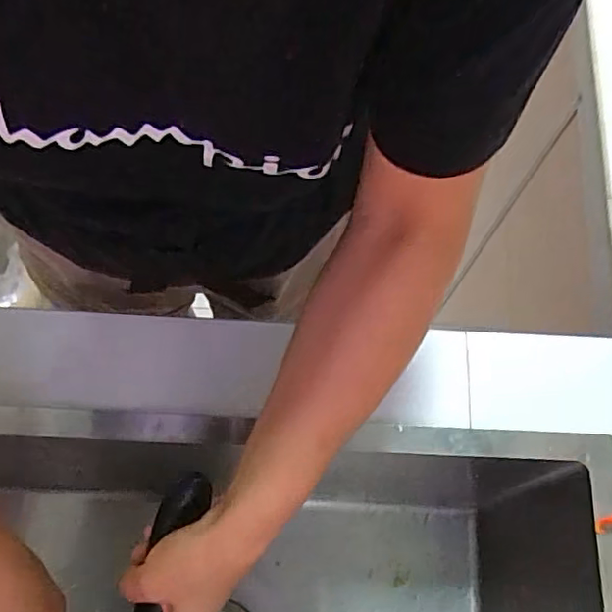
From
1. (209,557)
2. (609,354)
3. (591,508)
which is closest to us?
(209,557)

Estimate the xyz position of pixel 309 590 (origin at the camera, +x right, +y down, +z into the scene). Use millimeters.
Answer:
(5, 311, 584)

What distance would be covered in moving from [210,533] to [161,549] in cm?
3.5

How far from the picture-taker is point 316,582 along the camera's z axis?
0.589m

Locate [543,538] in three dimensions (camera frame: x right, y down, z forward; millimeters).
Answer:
(212, 209, 500)

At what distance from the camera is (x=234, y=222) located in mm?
458

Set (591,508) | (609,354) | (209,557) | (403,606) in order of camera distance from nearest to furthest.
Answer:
(209,557)
(591,508)
(609,354)
(403,606)

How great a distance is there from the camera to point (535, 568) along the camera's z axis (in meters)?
0.501

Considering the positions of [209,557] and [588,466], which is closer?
[209,557]

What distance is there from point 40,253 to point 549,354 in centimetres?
45.6

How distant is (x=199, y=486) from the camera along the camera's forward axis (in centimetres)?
32.8

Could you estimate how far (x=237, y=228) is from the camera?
0.462m

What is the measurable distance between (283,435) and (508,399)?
0.238 m

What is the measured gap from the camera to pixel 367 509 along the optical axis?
621 mm

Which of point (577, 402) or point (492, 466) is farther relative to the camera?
point (492, 466)

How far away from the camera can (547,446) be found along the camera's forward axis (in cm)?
46.2

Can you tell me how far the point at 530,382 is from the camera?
490mm

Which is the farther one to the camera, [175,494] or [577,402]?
[577,402]

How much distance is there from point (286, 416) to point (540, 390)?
26.0 centimetres

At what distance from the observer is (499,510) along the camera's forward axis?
58.1 cm

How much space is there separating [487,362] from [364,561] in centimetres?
26.6

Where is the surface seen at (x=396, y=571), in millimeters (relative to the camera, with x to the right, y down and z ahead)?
(100, 290, 593)
